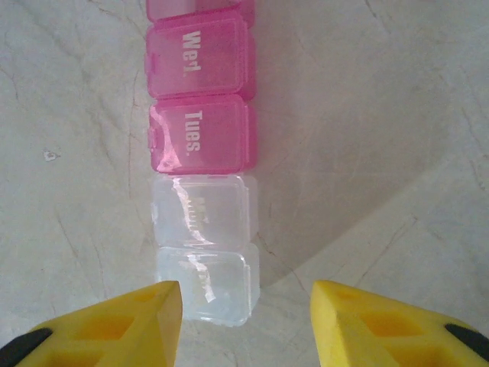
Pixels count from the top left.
right shift needed to reach the pink pill box near [197, 134]? Return a boolean. false
Is moving up or moving down in the wrist cam view what aims the gripper at the pink pill box near [197, 134]? up
How deep is the pink pill box near [197, 134] relative to the fingertips, in the gripper's pointing direction, in cm? A rough figure will do. 4
